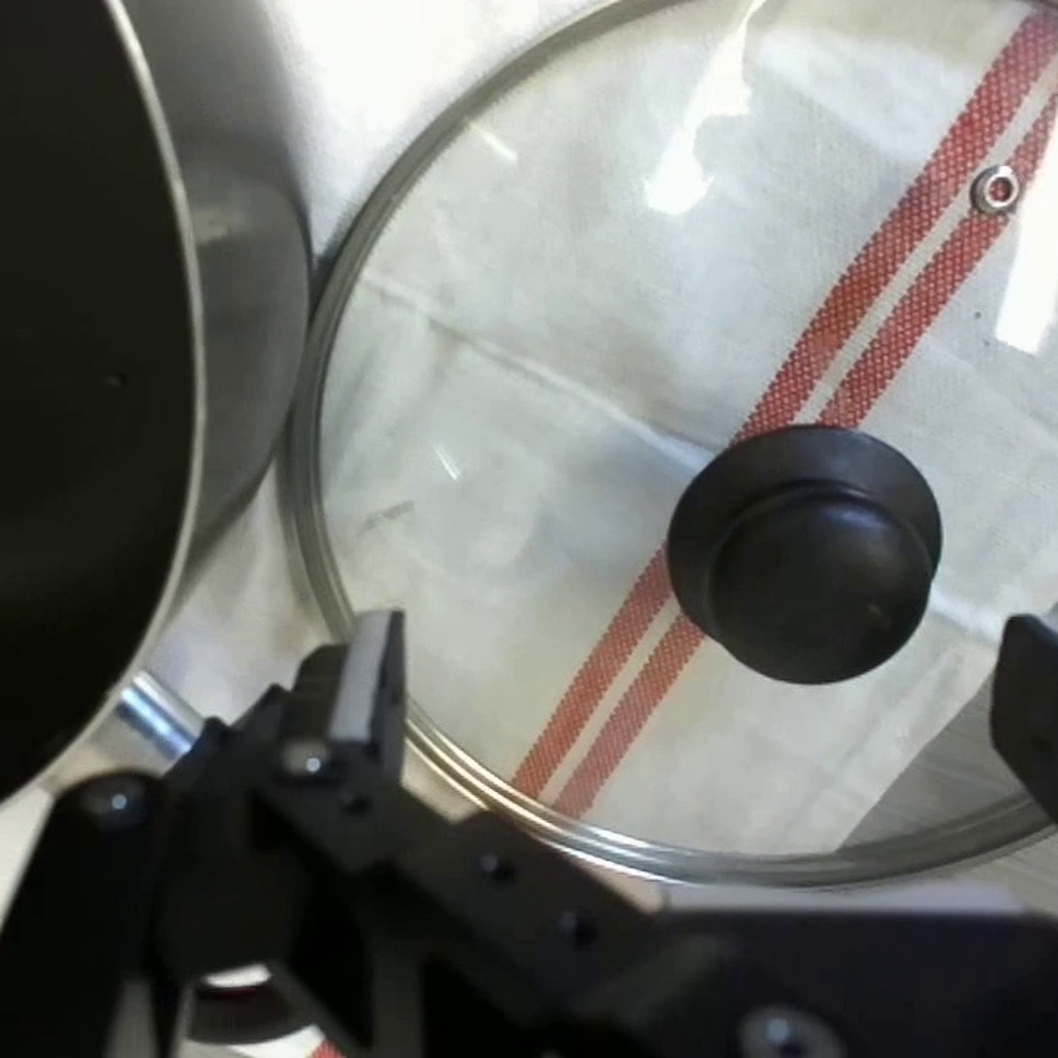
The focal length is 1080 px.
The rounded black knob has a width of 5.6 cm.
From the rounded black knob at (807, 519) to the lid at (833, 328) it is 5.9 cm.
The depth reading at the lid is 25.6 cm.
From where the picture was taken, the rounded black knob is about 22.2 cm away.
